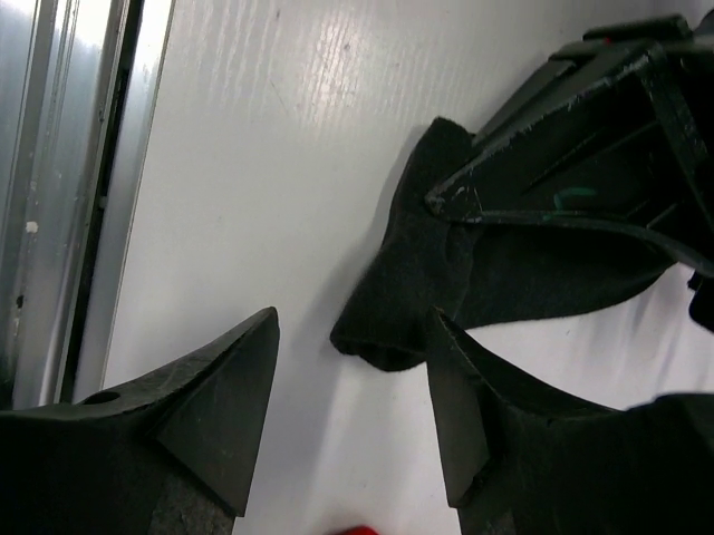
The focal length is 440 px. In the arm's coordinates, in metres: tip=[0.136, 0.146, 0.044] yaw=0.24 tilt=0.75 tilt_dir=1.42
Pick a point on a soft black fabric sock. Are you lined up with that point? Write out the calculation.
Soft black fabric sock: pixel (489, 275)
Where the gripper would land, going straight down: (323, 292)
Error right in the picture: about 0.076 m
Error up in the picture: about 0.003 m
Picture right, in the arm's axes = (cos(yaw), sin(yaw)) = (cos(0.24), sin(0.24)) = (0.971, 0.238)
Picture up, in the arm's axes = (-sin(yaw), cos(yaw)) = (-0.238, 0.971)
Move = error right * picture right + error up * picture up = 0.076 * (0.971, 0.238) + 0.003 * (-0.238, 0.971) = (0.073, 0.021) m
New position = tip + move = (0.136, 0.146) + (0.073, 0.021) = (0.209, 0.167) m
Length of the move = sqrt(0.073^2 + 0.021^2) = 0.076 m
Lined up (within 0.02 m)? 0.076 >= 0.02, so no
